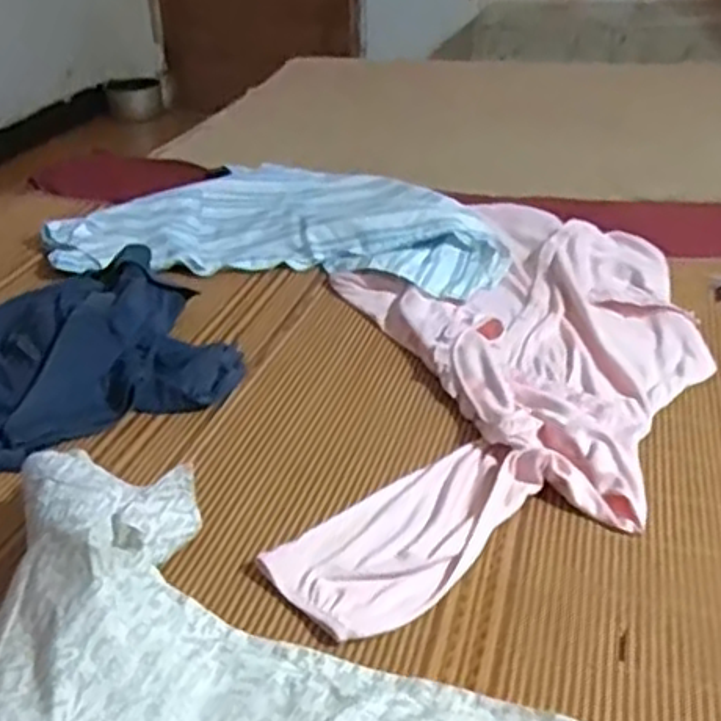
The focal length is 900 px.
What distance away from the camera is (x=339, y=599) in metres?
0.66

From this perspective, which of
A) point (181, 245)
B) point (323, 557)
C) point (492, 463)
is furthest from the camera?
point (181, 245)

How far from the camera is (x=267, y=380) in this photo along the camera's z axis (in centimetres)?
93.2

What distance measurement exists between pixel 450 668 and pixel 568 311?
0.53 m

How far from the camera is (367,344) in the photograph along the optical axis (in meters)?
0.99

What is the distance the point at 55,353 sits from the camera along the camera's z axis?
890 millimetres

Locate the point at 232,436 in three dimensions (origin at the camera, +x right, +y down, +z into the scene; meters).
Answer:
(-0.121, 0.072, 0.850)

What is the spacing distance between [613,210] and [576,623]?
2.761ft

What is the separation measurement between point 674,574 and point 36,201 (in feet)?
3.21

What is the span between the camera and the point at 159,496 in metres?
0.69

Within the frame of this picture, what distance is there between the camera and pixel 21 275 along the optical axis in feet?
3.67

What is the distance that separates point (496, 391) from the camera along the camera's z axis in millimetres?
874

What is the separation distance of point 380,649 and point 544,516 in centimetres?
19.8

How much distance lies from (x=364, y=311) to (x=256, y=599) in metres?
0.46

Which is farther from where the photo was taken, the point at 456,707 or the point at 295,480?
the point at 295,480

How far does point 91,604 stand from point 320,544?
20.4 centimetres

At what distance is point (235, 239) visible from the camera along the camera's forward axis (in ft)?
3.93

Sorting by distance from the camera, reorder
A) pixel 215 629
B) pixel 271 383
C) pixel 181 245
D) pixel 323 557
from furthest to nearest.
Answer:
pixel 181 245, pixel 271 383, pixel 323 557, pixel 215 629

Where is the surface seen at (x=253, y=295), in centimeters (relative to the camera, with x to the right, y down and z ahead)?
(-13.3, -8.1, 110.4)

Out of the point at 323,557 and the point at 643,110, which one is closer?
the point at 323,557

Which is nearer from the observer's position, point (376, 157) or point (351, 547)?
point (351, 547)

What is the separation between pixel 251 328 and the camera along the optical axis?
1027mm

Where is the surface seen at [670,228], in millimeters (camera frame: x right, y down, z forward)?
(427, -184, 1257)
